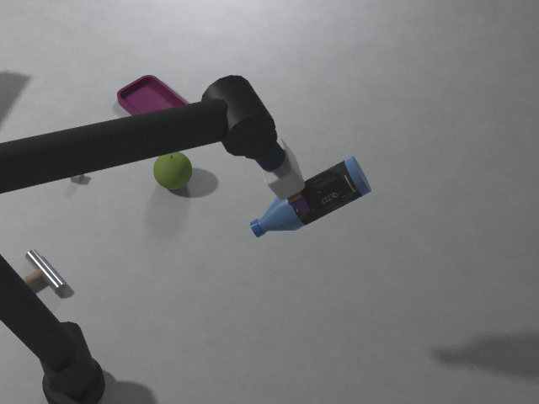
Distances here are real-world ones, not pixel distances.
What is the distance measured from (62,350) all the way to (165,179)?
521 mm

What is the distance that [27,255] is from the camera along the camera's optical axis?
174.3 centimetres

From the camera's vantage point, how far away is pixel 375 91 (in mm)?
2099

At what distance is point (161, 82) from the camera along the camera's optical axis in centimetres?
207.1

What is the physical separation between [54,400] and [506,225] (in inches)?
39.00

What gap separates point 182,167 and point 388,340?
56.6 cm

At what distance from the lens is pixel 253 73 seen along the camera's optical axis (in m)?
2.128

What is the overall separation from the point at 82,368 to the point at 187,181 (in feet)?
1.760

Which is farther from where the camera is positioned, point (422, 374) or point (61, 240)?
point (61, 240)

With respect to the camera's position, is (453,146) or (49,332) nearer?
(49,332)

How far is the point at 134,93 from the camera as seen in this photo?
2069 mm

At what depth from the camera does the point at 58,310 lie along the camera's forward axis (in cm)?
169.1

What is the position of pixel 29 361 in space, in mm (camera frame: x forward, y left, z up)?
(1621, 451, -299)

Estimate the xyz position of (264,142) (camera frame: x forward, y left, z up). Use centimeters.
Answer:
(129.9, 0.7, 8.9)

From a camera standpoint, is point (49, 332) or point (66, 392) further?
point (66, 392)

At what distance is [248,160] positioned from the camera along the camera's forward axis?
6.395 ft

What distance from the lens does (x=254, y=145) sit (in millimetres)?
1293

